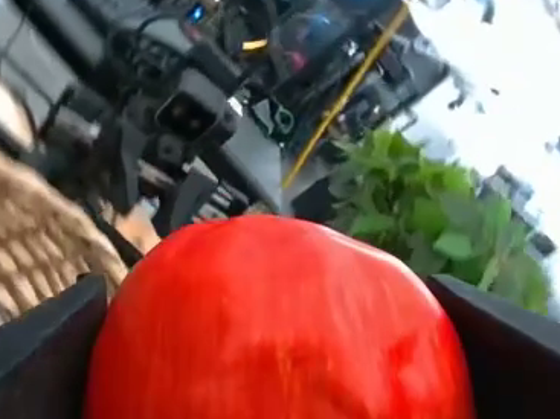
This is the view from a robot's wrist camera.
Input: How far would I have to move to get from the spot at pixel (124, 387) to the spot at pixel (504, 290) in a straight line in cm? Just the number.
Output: 42.4
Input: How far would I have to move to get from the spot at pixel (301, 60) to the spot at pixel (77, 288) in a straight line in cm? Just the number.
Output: 86.1
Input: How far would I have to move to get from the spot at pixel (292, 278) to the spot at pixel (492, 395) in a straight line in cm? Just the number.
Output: 4.1
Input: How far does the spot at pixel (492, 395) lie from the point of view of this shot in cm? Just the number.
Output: 8.9
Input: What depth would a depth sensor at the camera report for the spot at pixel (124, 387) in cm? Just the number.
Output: 7.6
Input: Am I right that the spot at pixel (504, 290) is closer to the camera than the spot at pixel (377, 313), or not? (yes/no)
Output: No
